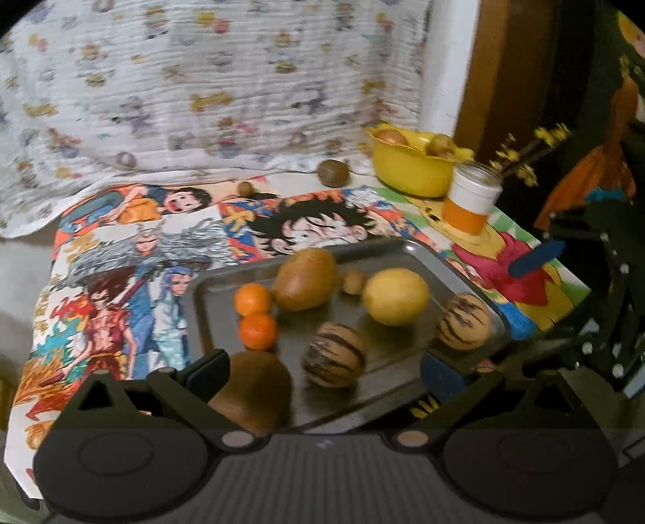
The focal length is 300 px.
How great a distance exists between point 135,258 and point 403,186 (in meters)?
0.448

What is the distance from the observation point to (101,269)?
289 mm

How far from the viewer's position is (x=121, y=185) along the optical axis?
1.314 ft

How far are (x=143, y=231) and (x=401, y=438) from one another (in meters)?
0.417

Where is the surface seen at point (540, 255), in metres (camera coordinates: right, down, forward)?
(0.186, -0.021, 0.208)

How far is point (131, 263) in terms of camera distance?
0.306m

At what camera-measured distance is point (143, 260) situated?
1.030 feet

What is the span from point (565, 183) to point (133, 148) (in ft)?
3.474

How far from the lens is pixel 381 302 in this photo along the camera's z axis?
0.847ft

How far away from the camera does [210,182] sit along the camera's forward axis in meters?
0.470

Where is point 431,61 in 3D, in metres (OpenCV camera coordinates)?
(0.240, -0.490, 0.507)

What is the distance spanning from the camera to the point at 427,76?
53.3 cm

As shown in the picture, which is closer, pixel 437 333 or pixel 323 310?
pixel 437 333

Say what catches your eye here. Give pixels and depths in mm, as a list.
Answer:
- steel tray (202, 290): 290 mm
- jar (472, 202): 414 mm
- dark brown fruit (254, 391): 171 mm
- yellow fruit (395, 296): 256 mm
- big brown fruit (306, 278): 267 mm
- small kiwi (354, 281): 309 mm

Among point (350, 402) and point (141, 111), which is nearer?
point (350, 402)

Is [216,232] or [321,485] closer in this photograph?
[321,485]

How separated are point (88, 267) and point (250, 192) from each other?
0.899 ft

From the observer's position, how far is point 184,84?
35.0 cm
